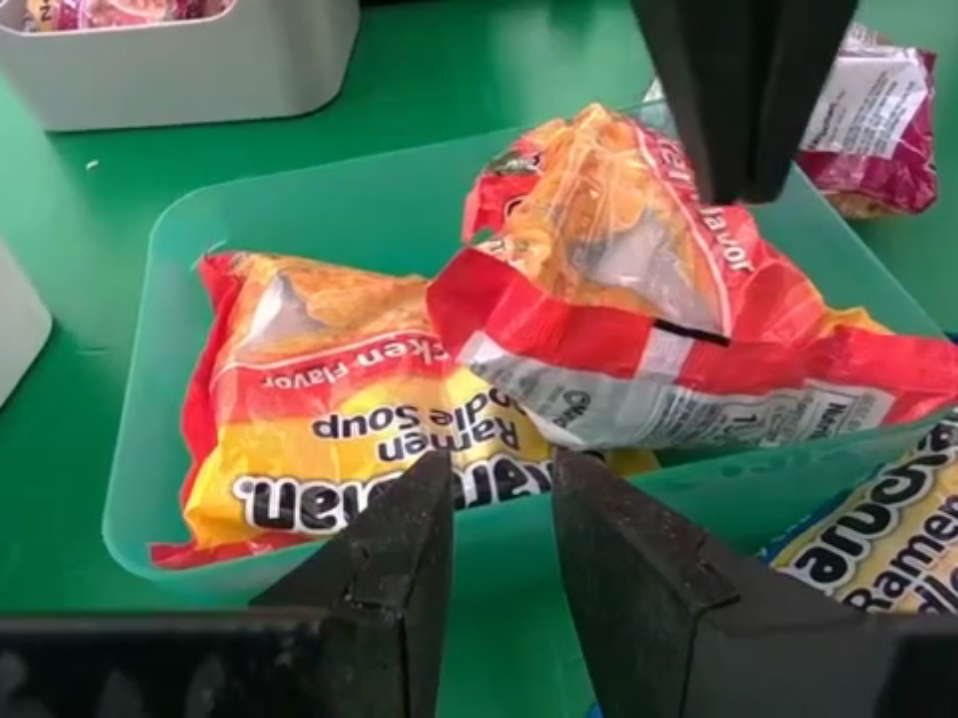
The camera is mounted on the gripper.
Question: lateral offset of the orange packet near 679,322 from the gripper fingers? Use inches. Return JSON. Positive means right.
Answer: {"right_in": 1.4}

Question: Estimate how much forward motion is left before the fingertips draw level with the orange packet near 679,322. Use inches. Return JSON.
Answer: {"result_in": 0.9}

